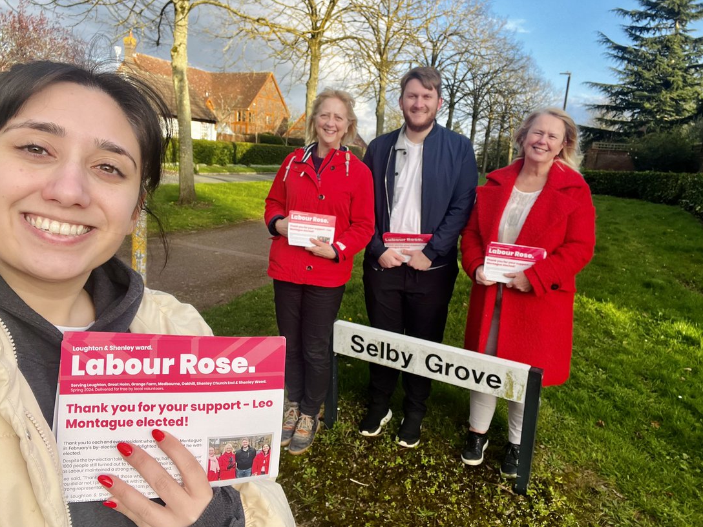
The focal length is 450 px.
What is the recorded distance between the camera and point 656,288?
6959 millimetres

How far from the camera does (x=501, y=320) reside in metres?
2.72

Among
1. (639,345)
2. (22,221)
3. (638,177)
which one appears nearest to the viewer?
(22,221)

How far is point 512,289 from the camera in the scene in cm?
268

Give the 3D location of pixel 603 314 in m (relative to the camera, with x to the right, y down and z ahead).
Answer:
(3.17, 0.64, 5.81)

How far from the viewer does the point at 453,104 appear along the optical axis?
26624mm

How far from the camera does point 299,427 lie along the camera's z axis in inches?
121

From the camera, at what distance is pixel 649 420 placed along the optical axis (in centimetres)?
363

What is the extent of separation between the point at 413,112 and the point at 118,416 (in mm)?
2335

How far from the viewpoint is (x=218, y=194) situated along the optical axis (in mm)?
12629

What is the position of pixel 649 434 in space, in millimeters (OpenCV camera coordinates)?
(2200, 1264, 3436)

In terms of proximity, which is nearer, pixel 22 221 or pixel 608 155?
pixel 22 221

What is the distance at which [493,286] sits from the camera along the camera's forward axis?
274 centimetres

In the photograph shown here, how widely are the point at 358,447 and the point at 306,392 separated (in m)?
0.51

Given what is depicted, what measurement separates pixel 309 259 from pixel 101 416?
1.89 m

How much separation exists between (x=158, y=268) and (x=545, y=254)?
219 inches

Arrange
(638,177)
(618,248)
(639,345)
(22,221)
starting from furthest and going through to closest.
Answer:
(638,177), (618,248), (639,345), (22,221)

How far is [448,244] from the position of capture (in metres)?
2.83

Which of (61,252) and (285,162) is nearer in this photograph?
(61,252)

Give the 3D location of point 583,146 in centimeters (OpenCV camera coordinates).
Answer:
(1582, -797, 3123)

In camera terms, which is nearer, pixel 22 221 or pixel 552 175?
pixel 22 221

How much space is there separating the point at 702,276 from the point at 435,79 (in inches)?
290

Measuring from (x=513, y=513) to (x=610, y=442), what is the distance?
1.15 m
